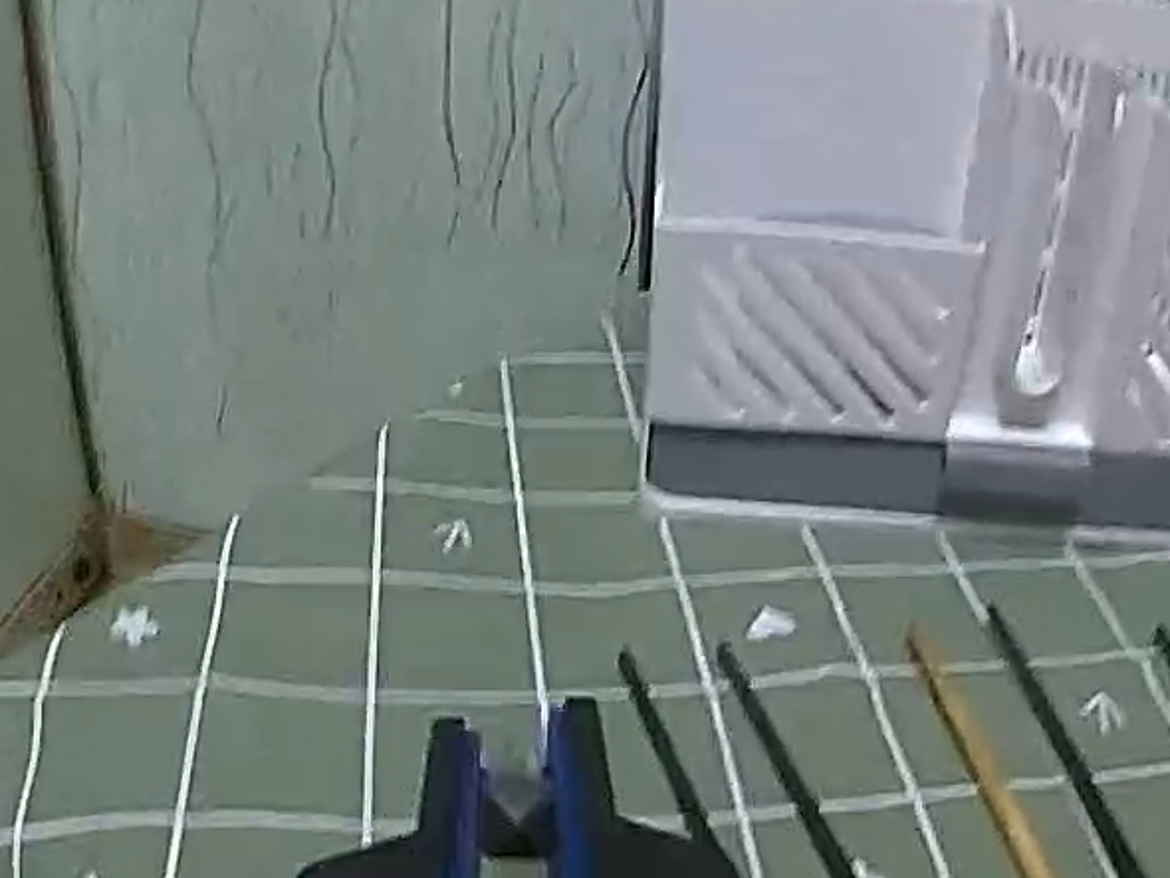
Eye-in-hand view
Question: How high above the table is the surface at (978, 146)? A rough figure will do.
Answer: Its height is 139 millimetres.

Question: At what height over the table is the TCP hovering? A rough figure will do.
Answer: The tips are 142 millimetres up.

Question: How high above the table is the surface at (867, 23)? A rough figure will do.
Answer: It's 169 millimetres up.

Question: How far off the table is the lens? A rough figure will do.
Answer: It's 243 millimetres up.

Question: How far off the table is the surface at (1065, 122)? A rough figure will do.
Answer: It's 151 millimetres up.

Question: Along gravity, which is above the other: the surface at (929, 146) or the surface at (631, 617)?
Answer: The surface at (929, 146) is higher.

